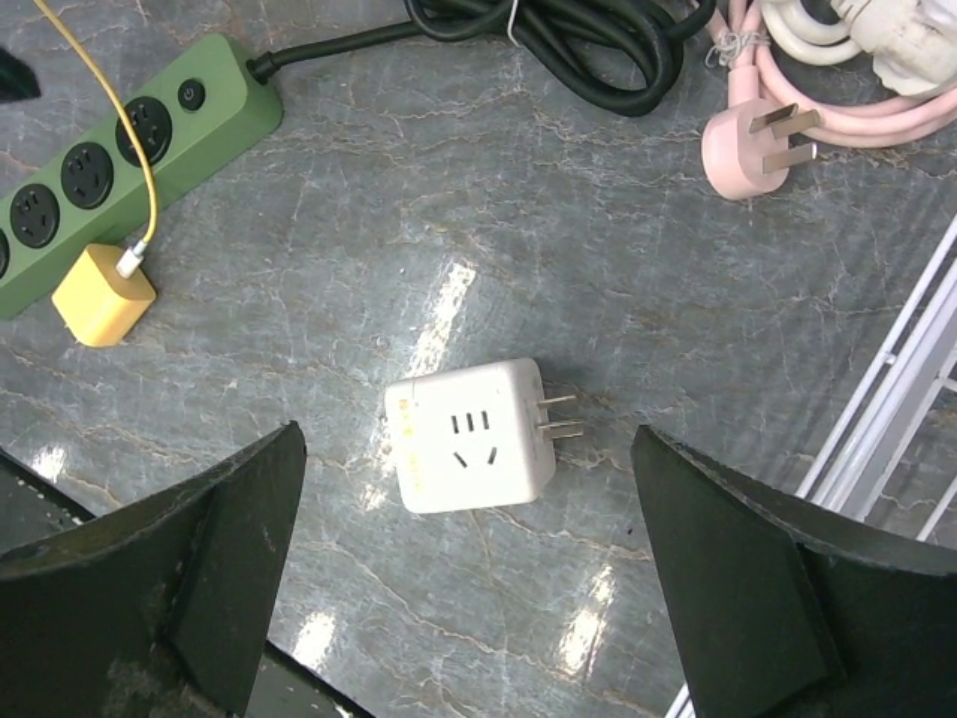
In reality, the plug at column 473, row 433 is 5.6 cm wide.
The green power strip sits 29.4 cm from the camera.
Depth comparison of the yellow cube and the plug at column 473, row 433: the farther is the yellow cube.
